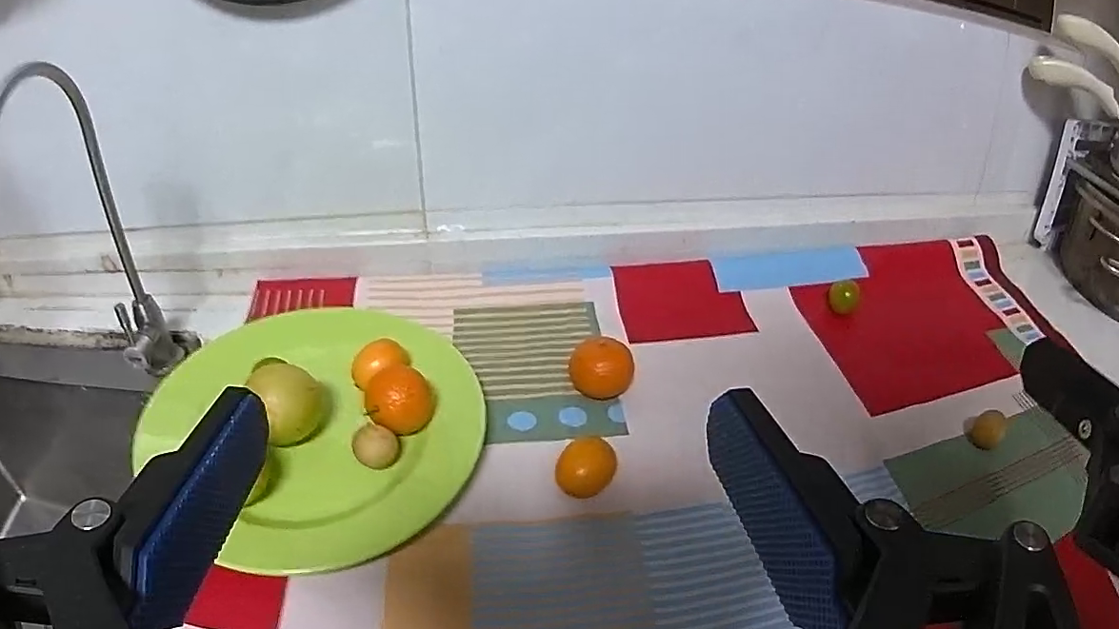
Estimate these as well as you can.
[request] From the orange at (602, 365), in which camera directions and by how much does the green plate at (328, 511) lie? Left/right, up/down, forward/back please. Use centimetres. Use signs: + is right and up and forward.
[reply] -15.6, -6.8, -6.8
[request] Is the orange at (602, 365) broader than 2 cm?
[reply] Yes
